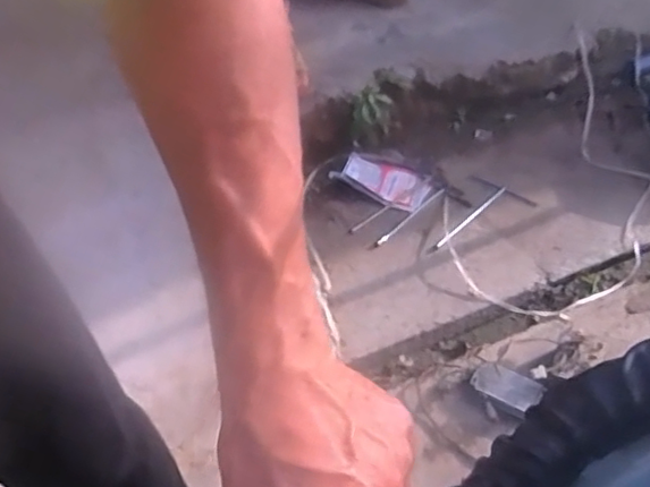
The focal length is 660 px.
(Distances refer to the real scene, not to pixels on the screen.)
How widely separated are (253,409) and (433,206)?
1371 mm

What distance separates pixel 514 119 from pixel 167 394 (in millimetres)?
1230

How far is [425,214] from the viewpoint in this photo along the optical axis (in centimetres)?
163.4

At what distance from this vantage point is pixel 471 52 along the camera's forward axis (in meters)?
1.817

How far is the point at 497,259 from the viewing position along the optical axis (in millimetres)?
1499

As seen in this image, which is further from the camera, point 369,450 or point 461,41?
point 461,41

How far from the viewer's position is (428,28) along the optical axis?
5.953 ft

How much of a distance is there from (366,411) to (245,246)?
10.3 cm

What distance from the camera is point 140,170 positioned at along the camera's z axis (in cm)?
144.6

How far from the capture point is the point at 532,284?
4.768 feet

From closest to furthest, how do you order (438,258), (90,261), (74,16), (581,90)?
(90,261) → (438,258) → (74,16) → (581,90)

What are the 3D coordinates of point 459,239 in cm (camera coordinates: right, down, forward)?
(31.0, -0.9, 154.4)

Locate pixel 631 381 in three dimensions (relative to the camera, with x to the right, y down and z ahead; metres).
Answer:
(0.159, 0.072, 0.352)

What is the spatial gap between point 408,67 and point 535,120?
1.294 ft

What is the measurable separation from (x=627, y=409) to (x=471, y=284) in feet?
3.678

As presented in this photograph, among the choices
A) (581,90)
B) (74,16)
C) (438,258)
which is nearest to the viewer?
(438,258)

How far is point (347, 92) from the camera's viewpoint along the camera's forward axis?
1.726 meters

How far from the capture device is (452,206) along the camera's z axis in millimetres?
1666

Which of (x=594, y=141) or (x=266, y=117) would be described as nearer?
(x=266, y=117)

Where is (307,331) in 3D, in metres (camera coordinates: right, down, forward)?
(-0.008, 0.044, 0.328)

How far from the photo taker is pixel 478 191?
5.538 ft

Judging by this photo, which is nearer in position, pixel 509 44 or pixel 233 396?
pixel 233 396

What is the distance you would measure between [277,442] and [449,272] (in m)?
1.214
